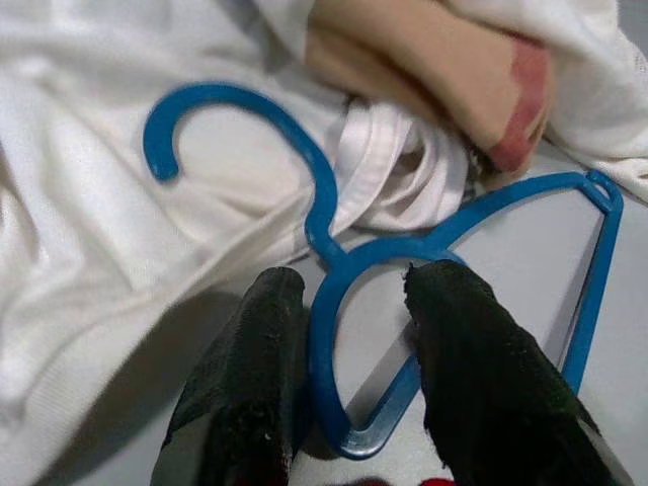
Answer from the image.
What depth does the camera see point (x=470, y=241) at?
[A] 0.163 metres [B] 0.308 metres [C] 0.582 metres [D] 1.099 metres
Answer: A
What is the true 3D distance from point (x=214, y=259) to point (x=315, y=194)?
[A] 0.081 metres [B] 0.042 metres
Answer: B
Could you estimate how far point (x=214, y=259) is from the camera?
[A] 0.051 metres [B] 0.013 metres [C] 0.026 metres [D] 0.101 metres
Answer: D
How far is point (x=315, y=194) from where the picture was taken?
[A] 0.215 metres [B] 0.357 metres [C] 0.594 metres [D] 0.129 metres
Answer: D
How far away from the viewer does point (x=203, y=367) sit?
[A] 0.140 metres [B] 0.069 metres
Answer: B
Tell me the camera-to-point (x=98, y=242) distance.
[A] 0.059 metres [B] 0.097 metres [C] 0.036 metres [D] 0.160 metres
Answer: B
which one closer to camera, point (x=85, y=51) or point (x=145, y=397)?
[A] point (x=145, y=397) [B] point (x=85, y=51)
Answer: A
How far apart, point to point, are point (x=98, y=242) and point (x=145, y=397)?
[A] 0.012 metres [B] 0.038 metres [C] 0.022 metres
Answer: B
